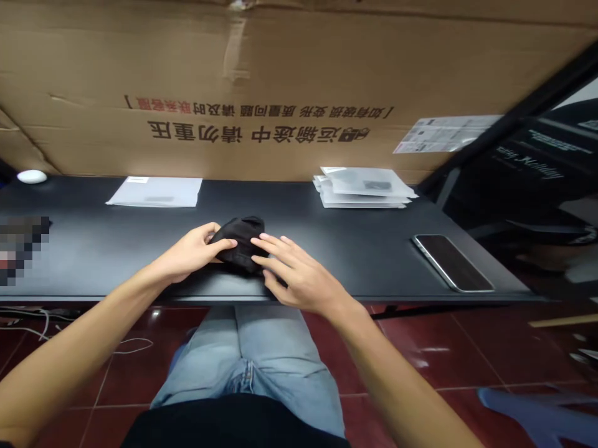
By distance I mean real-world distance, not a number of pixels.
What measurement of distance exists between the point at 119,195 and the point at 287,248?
0.41 metres

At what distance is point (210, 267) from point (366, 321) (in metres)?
0.26

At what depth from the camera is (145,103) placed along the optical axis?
0.938 ft

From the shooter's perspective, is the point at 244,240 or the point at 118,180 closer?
the point at 244,240

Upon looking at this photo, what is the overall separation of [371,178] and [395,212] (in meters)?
0.16

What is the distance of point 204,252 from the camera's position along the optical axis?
0.26 meters

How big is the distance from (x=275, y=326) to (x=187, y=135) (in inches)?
20.69

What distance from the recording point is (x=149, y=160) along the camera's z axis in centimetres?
40.0

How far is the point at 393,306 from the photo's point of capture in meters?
0.87

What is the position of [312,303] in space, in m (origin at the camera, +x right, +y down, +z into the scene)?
(0.013, 0.142, 0.290)

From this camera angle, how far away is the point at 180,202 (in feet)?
1.30

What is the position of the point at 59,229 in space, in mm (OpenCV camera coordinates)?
(-470, 16, 280)

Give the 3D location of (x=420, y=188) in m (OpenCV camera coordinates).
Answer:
(0.338, -0.140, 0.715)

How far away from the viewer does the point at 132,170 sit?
0.41 metres

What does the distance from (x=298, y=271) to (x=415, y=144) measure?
51.2cm

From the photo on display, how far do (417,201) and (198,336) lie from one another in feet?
2.35

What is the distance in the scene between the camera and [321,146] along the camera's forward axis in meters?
0.49

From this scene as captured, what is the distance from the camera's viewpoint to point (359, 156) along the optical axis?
0.57 m

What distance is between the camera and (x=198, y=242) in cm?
26.8
